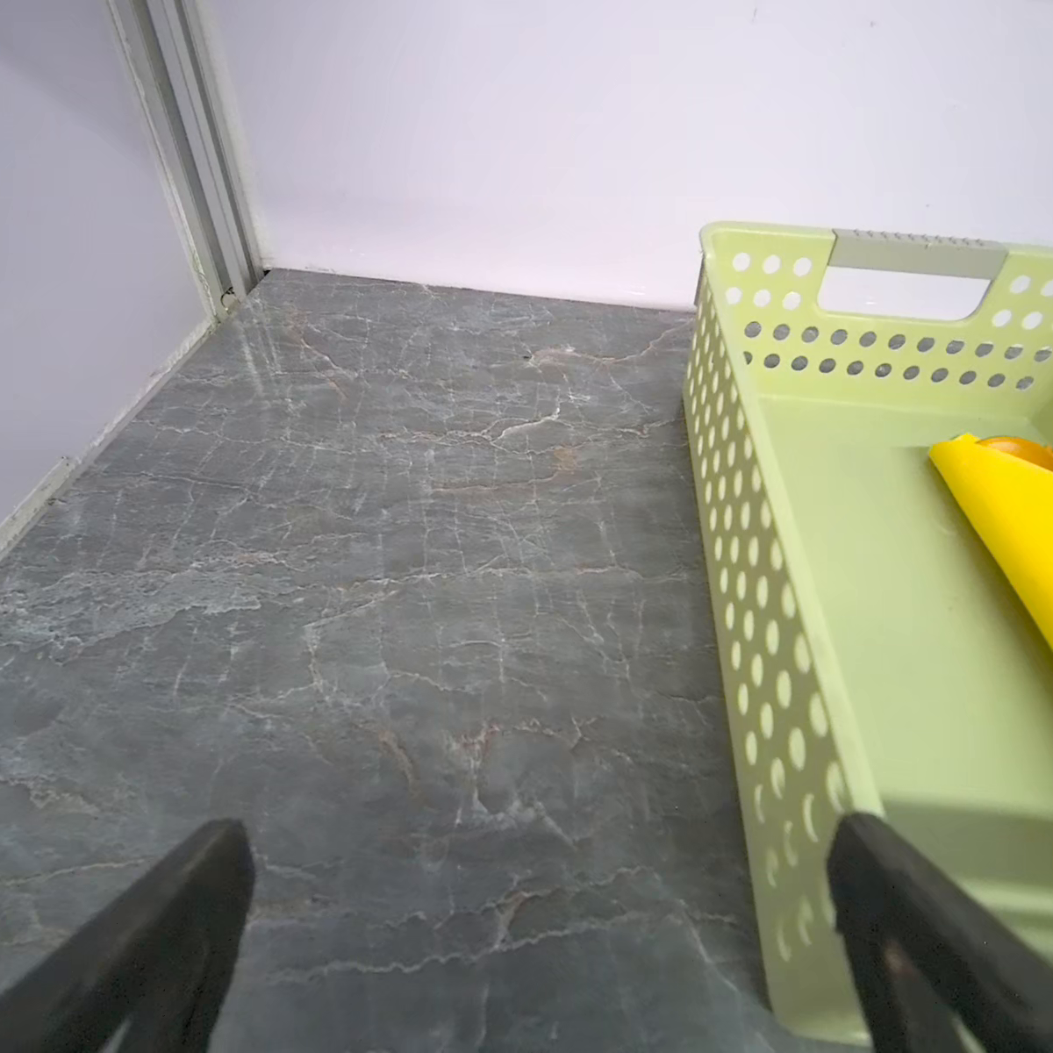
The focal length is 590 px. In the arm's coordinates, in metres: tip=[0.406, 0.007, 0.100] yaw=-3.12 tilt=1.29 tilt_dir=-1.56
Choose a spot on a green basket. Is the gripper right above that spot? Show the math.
Green basket: pixel (907, 707)
Spot straight below the gripper: (511, 992)
Offset right in the picture ≈ 0.137 m
Offset up in the picture ≈ 0.074 m
Picture right, in the arm's axes = (cos(yaw), sin(yaw)) = (cos(-3.12), sin(-3.12)) = (-1.000, -0.022)
Picture up, in the arm's axes = (-sin(yaw), cos(yaw)) = (0.022, -1.000)
Move = offset right · picture right + offset up · picture up = 0.137 · (-1.000, -0.022) + 0.074 · (0.022, -1.000) = (-0.135, -0.077) m
Goal = tip + move = (0.406, 0.007) + (-0.135, -0.077) = (0.271, -0.070) m
Length of the move = √((-0.135)² + (-0.077)²) = 0.155 m
Lined up (within 0.02 m)? 0.155 ≥ 0.02, so no
